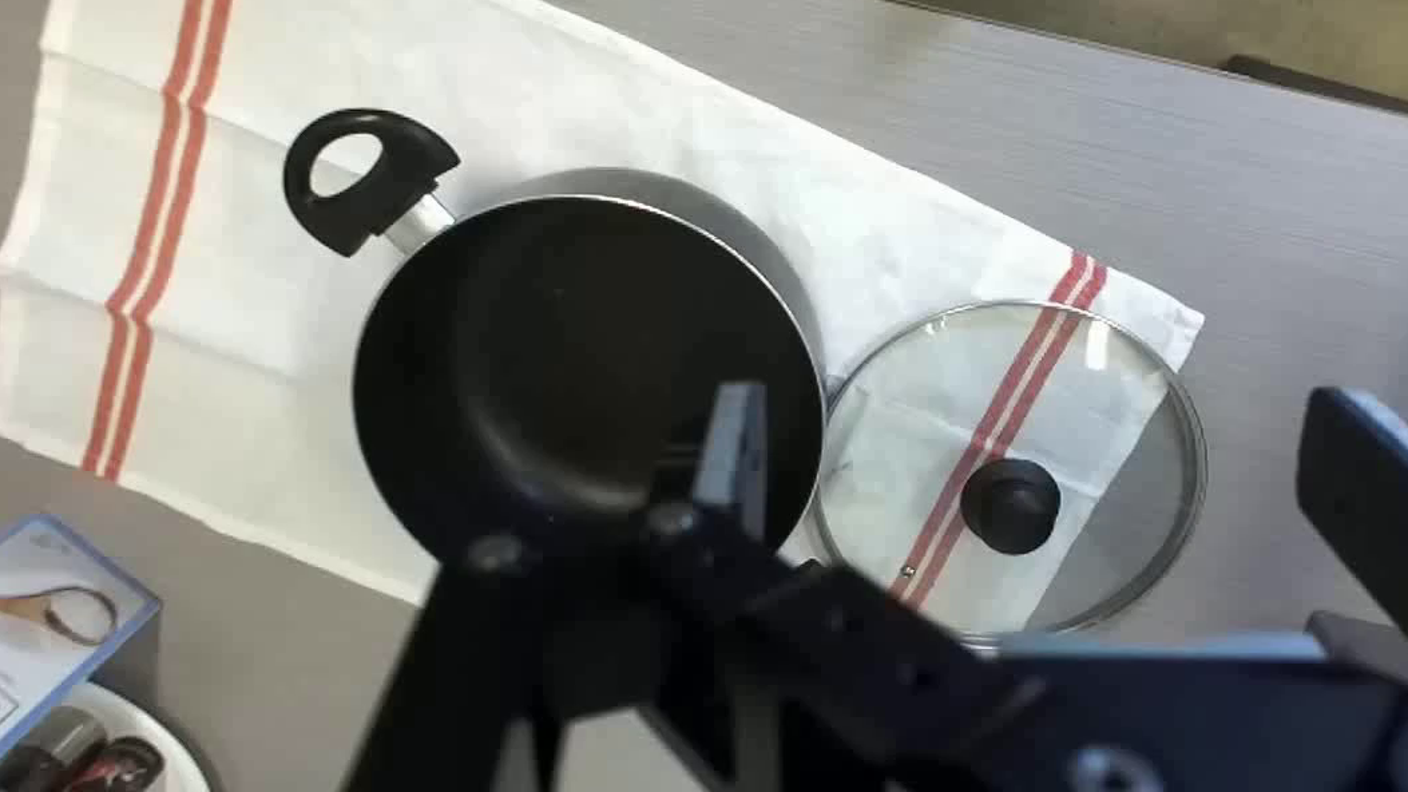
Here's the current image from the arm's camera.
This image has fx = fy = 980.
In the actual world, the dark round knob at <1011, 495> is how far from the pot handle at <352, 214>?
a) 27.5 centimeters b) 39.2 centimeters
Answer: b
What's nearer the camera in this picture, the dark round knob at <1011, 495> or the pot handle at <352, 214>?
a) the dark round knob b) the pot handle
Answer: b
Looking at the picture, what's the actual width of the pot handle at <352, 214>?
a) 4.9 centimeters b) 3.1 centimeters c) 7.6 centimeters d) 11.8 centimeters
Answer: c
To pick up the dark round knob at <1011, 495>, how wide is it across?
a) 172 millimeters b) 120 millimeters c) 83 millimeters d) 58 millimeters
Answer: d
